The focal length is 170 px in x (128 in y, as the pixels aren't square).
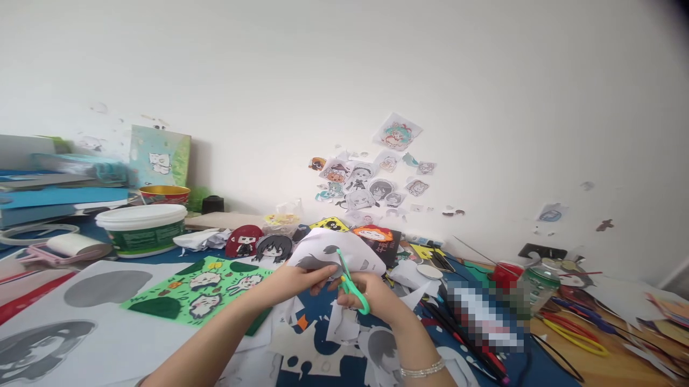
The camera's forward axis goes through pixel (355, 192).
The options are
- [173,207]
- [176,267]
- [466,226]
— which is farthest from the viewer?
[466,226]

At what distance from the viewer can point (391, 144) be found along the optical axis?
0.61 meters

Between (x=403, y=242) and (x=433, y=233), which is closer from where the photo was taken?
(x=403, y=242)

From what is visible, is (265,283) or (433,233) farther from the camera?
(433,233)

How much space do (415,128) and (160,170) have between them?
0.96m

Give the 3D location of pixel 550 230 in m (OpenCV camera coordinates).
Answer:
(0.868, 0.223, 0.762)

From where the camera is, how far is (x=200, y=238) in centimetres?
41.7

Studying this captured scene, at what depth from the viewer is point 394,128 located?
1.954 feet

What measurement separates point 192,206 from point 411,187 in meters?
0.87

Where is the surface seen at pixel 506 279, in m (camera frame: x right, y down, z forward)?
(0.505, 0.386, 0.571)

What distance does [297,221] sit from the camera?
18.54 inches

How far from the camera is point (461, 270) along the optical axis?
577mm

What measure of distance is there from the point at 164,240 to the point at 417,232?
77.7cm

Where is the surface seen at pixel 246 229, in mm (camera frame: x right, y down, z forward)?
(-297, 133, 472)

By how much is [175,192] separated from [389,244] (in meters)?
0.76

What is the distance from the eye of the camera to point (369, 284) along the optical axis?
0.27m

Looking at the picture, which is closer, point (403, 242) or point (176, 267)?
point (176, 267)

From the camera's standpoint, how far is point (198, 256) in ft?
1.33

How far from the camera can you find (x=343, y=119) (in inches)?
48.32

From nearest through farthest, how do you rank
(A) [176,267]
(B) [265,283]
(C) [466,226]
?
(B) [265,283] → (A) [176,267] → (C) [466,226]

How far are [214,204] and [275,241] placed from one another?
1.272ft

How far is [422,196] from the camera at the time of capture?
0.69 meters

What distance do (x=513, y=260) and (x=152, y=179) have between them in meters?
1.59
